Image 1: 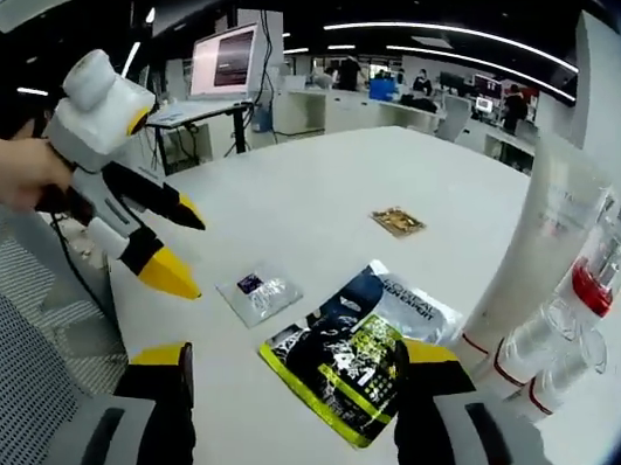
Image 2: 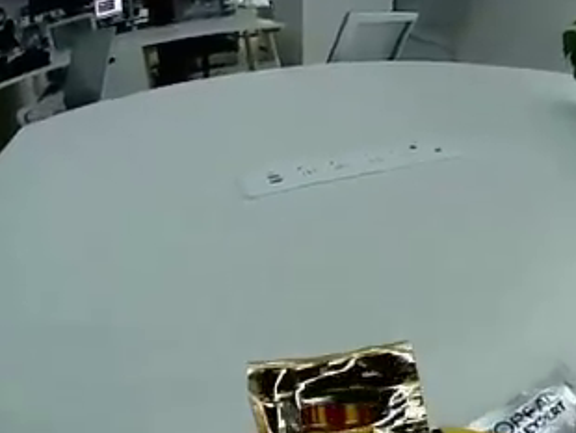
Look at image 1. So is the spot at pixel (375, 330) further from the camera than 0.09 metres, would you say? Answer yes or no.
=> yes
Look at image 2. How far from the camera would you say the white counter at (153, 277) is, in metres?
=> 0.317 metres
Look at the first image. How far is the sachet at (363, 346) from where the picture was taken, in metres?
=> 0.185 metres
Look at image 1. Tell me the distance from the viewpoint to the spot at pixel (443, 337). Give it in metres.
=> 0.188 metres
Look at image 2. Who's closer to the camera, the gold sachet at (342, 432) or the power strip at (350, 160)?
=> the gold sachet
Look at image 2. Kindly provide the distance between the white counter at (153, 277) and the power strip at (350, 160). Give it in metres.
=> 0.280 metres
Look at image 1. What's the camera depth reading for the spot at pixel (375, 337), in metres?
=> 0.192 metres
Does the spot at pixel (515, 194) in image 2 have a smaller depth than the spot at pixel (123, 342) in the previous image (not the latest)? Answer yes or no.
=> no
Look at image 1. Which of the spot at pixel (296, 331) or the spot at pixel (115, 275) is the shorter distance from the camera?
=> the spot at pixel (296, 331)
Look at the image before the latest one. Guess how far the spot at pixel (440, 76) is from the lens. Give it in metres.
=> 3.796 metres
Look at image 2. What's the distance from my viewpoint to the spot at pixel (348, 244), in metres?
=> 0.341 metres
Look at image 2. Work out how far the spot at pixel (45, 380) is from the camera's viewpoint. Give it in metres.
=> 0.229 metres
